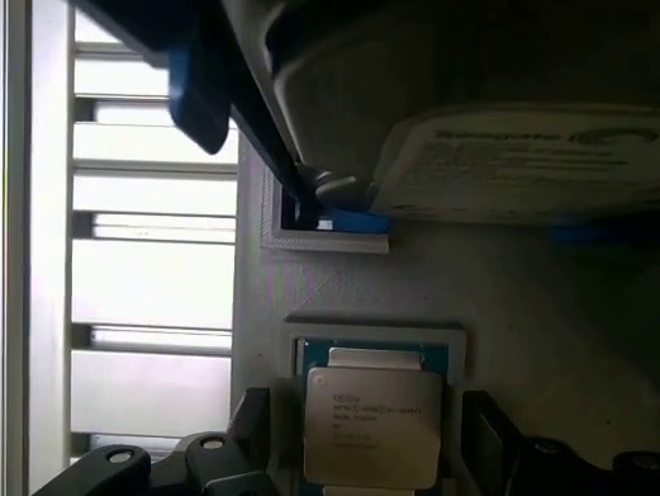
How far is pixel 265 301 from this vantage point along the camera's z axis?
16.5 cm

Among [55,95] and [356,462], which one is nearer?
[356,462]

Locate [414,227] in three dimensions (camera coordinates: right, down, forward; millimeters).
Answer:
(28, -7, 163)

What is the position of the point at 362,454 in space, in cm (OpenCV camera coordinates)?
(1.0, 6.4, 15.3)

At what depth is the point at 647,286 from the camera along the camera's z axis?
16.3 cm

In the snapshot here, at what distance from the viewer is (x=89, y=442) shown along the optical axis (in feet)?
0.585

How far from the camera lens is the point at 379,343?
0.156 metres

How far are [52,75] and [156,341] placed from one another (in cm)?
10.0

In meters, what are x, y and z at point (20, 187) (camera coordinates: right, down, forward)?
(-0.111, -0.022, 0.178)

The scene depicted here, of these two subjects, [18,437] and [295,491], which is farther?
[18,437]

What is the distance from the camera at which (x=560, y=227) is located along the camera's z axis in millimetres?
159

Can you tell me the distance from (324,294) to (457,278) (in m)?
0.044

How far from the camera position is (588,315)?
163 mm

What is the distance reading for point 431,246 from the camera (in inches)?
6.43

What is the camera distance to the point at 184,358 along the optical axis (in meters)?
0.175

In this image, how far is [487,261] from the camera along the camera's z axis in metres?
0.163

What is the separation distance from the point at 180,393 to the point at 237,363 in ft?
0.088

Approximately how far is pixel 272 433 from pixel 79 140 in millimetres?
122

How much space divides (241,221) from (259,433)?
6.9cm

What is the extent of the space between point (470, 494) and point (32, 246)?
176 millimetres
